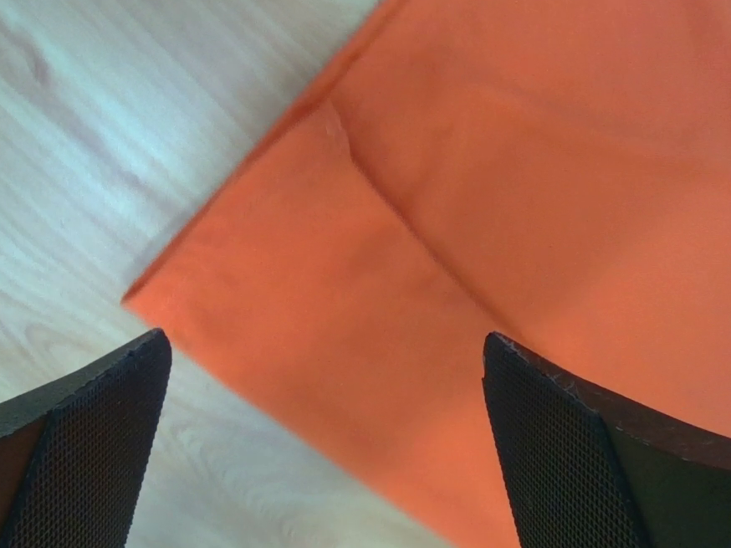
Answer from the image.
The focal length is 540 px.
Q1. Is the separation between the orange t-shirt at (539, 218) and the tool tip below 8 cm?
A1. no

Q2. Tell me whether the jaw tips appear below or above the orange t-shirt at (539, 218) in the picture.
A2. below

